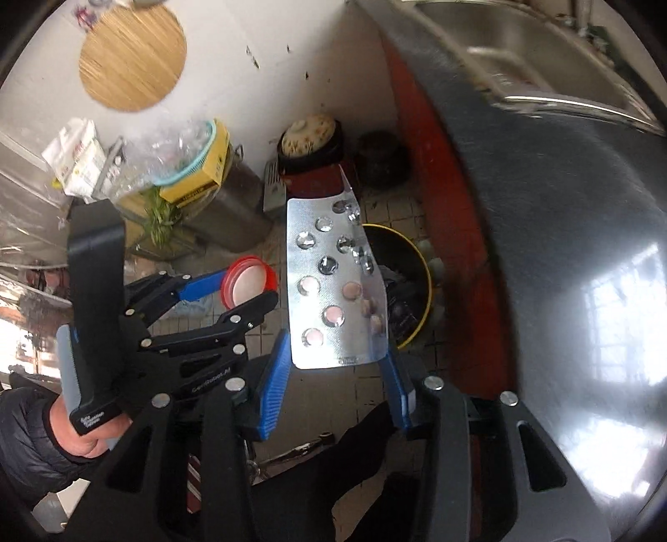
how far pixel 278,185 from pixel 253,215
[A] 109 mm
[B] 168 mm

[B]

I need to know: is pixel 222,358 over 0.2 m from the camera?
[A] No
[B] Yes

[A]

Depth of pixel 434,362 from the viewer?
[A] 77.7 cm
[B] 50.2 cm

[A]

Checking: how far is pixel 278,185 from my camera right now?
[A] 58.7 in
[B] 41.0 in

[B]

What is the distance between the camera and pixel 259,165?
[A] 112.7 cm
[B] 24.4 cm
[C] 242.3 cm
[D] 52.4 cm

[A]

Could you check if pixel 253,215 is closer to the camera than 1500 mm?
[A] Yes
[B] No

[A]

